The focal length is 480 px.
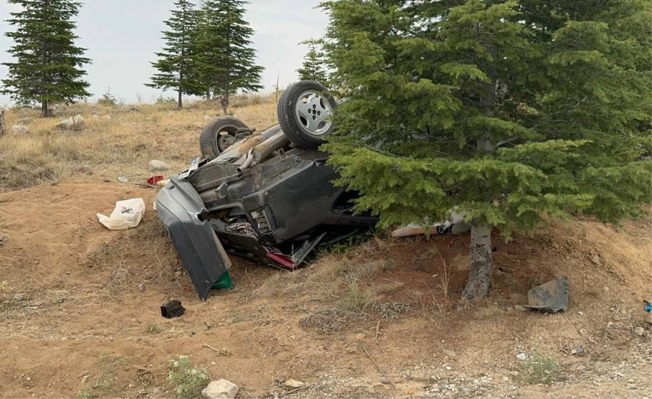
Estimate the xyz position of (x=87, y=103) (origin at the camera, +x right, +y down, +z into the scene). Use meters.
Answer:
(-12.64, -5.08, 25.44)

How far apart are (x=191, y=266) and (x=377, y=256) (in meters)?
2.33

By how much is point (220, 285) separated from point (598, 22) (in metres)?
4.98

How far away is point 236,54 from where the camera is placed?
79.6 feet

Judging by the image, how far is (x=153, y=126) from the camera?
16016 millimetres

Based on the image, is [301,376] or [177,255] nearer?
[301,376]

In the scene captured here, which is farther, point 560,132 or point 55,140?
point 55,140

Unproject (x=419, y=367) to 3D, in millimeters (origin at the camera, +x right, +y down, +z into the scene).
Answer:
(743, 1336, 3832)

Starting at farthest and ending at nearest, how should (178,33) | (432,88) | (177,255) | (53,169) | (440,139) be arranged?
(178,33) > (53,169) > (177,255) > (440,139) > (432,88)

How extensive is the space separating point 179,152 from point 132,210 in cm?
510

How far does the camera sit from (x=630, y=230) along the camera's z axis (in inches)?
262

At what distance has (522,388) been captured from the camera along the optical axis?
3.37 metres

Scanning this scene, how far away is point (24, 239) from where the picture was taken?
22.6 ft

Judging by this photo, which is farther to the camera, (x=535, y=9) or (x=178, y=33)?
(x=178, y=33)

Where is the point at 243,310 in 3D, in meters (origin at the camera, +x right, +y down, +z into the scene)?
(-0.90, 1.21, 5.26)

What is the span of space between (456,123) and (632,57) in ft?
4.69

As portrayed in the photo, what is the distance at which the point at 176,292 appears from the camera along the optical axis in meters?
6.32

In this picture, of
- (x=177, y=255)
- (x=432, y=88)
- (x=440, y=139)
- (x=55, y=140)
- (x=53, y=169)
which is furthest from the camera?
(x=55, y=140)

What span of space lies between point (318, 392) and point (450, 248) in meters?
3.00

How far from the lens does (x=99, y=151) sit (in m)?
12.2

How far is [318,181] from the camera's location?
20.6 feet

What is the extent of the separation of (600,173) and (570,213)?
74cm

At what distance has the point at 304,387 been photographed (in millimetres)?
3633
